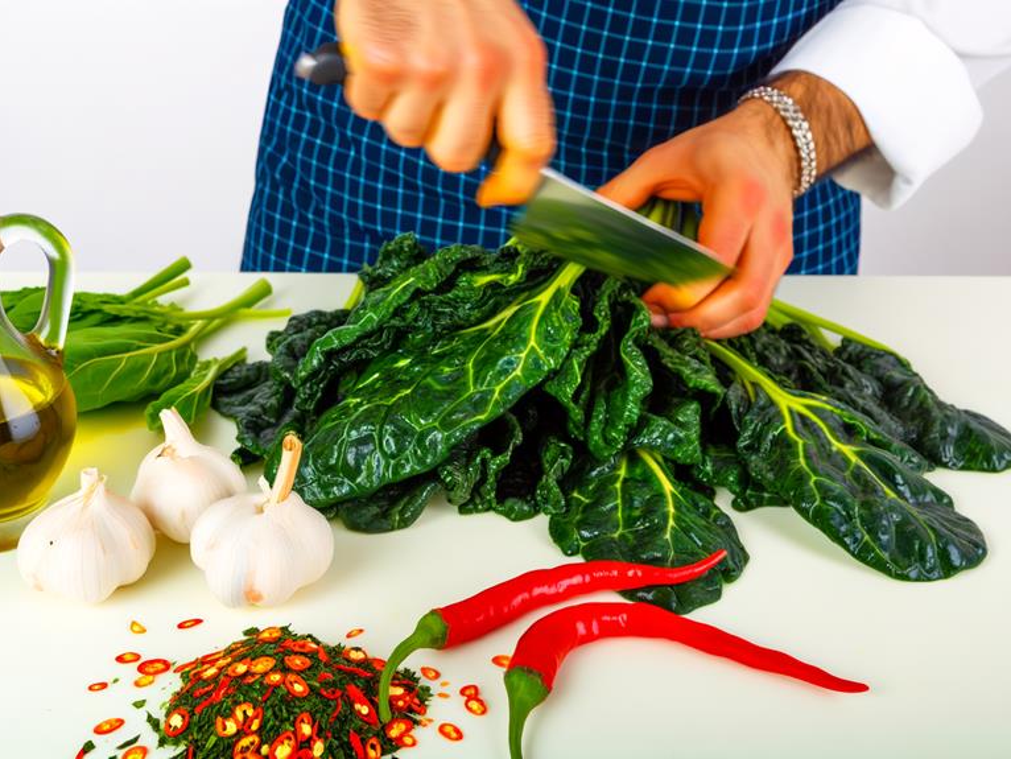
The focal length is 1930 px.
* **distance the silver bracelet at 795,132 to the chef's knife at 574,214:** 26.6 centimetres
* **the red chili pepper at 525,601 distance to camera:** 83.6 centimetres
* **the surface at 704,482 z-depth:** 93.0 centimetres
